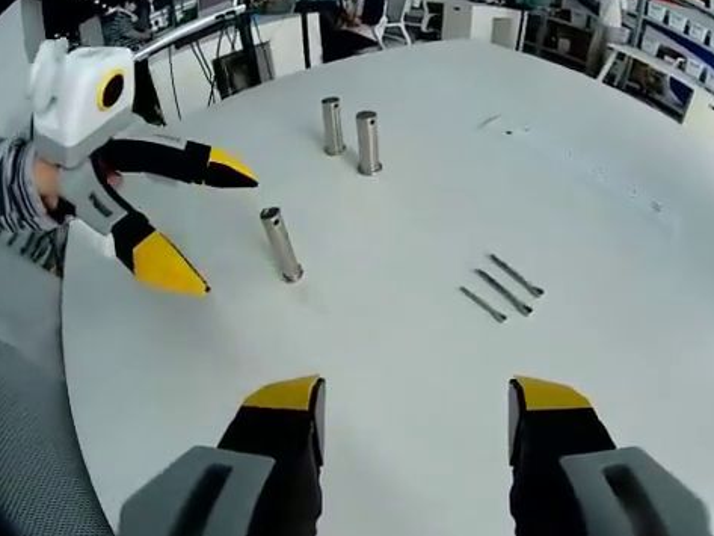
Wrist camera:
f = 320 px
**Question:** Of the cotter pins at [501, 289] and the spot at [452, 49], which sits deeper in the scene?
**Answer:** the spot at [452, 49]

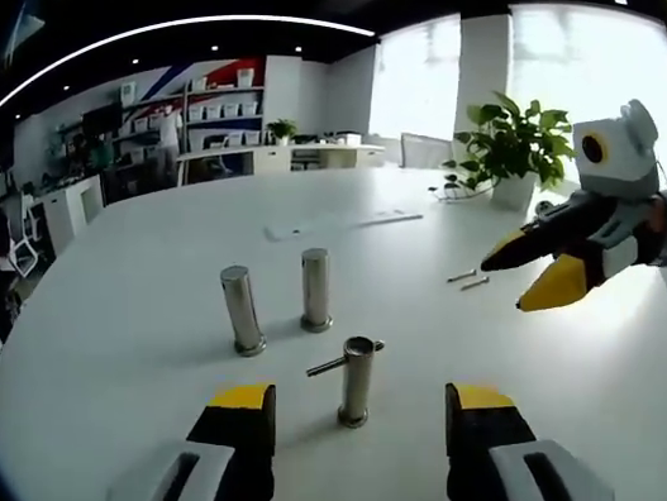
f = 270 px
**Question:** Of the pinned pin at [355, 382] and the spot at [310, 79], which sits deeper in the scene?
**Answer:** the spot at [310, 79]

